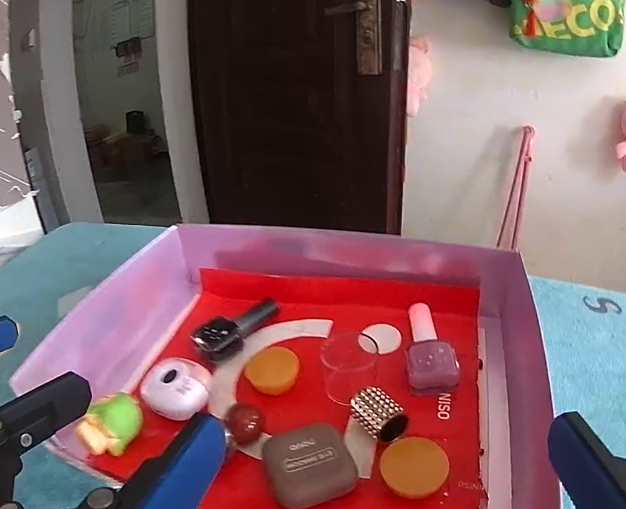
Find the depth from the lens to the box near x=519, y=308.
Roughly 9.5 in.
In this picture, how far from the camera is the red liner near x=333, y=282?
Roughly 12.7 in.
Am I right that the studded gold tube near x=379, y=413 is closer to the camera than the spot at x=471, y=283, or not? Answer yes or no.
Yes.
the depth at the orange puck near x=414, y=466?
Roughly 7.0 in.
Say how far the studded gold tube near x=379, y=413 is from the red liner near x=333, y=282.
Roughly 5.3 in.
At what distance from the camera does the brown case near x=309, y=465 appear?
Roughly 7.4 in.
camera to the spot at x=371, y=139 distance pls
Roughly 36.2 in.
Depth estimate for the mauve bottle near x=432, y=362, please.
Roughly 9.4 in.
